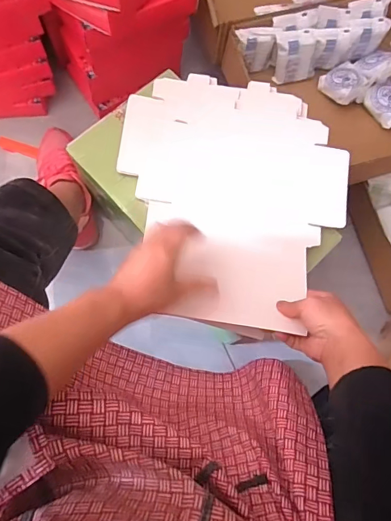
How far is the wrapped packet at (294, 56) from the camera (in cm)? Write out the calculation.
Endpoints: (294, 30), (294, 82)
Physical size ≈ 9.4 cm
Apparent size = 82 − 30 = 52 px
Focal length ≈ 410 px
Depth = focal length × physical size / apparent size = 410 × 9.4 / 52 = 74.1 cm
